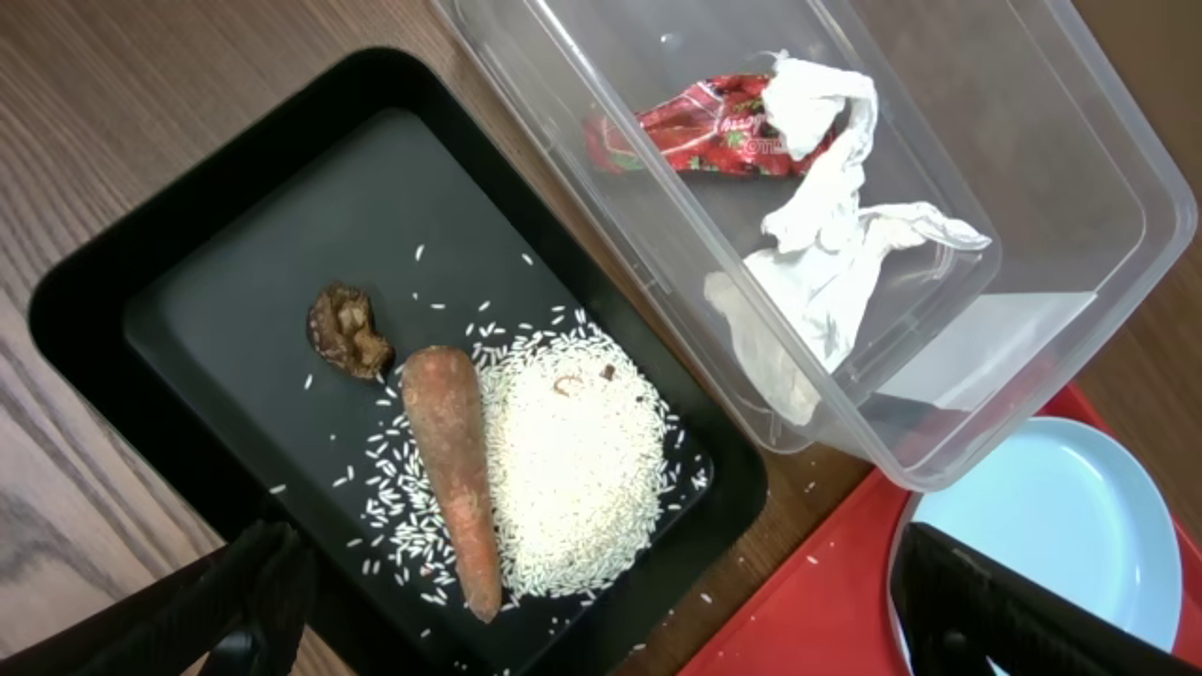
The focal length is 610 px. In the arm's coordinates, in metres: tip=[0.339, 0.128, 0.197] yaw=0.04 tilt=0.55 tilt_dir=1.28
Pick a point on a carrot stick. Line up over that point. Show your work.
Carrot stick: pixel (457, 468)
Where the gripper would land: (516, 435)
Error right in the picture ≈ -0.026 m
Error up in the picture ≈ -0.012 m
Picture right, in the arm's axes = (cos(yaw), sin(yaw)) = (cos(0.04), sin(0.04)) = (0.999, 0.040)
Picture up, in the arm's axes = (-sin(yaw), cos(yaw)) = (-0.040, 0.999)
Move = error right × picture right + error up × picture up = -0.026 × (0.999, 0.040) + (-0.012) × (-0.040, 0.999) = (-0.025, -0.013) m
Goal = tip + move = (0.339, 0.128) + (-0.025, -0.013) = (0.314, 0.115) m
Length of the move = √((-0.025)² + (-0.013)²) = 0.028 m
Lined up before moving (within 0.02 m)? 0.028 ≥ 0.02, so no
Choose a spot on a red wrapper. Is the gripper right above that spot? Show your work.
Red wrapper: pixel (705, 128)
Where the gripper would land: (516, 435)
Error right in the picture ≈ 0.089 m
Error up in the picture ≈ 0.154 m
Picture right, in the arm's axes = (cos(yaw), sin(yaw)) = (cos(0.04), sin(0.04)) = (0.999, 0.040)
Picture up, in the arm's axes = (-sin(yaw), cos(yaw)) = (-0.040, 0.999)
Move = error right × picture right + error up × picture up = 0.089 × (0.999, 0.040) + 0.154 × (-0.040, 0.999) = (0.083, 0.157) m
Goal = tip + move = (0.339, 0.128) + (0.083, 0.157) = (0.422, 0.285) m
Length of the move = √(0.083² + 0.157²) = 0.178 m
Lined up (within 0.02 m)? 0.178 ≥ 0.02, so no
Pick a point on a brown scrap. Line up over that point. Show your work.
Brown scrap: pixel (348, 329)
Where the gripper would land: (516, 435)
Error right in the picture ≈ -0.075 m
Error up in the picture ≈ 0.048 m
Picture right, in the arm's axes = (cos(yaw), sin(yaw)) = (cos(0.04), sin(0.04)) = (0.999, 0.040)
Picture up, in the arm's axes = (-sin(yaw), cos(yaw)) = (-0.040, 0.999)
Move = error right × picture right + error up × picture up = -0.075 × (0.999, 0.040) + 0.048 × (-0.040, 0.999) = (-0.077, 0.045) m
Goal = tip + move = (0.339, 0.128) + (-0.077, 0.045) = (0.262, 0.173) m
Length of the move = √((-0.077)² + 0.045²) = 0.089 m
Lined up before moving (within 0.02 m)? 0.089 ≥ 0.02, so no
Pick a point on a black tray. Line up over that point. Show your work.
Black tray: pixel (113, 322)
Where the gripper would land: (516, 435)
Error right in the picture ≈ -0.175 m
Error up in the picture ≈ 0.049 m
Picture right, in the arm's axes = (cos(yaw), sin(yaw)) = (cos(0.04), sin(0.04)) = (0.999, 0.040)
Picture up, in the arm's axes = (-sin(yaw), cos(yaw)) = (-0.040, 0.999)
Move = error right × picture right + error up × picture up = -0.175 × (0.999, 0.040) + 0.049 × (-0.040, 0.999) = (-0.177, 0.042) m
Goal = tip + move = (0.339, 0.128) + (-0.177, 0.042) = (0.162, 0.170) m
Length of the move = √((-0.177)² + 0.042²) = 0.182 m
Lined up before moving (within 0.02 m)? 0.182 ≥ 0.02, so no
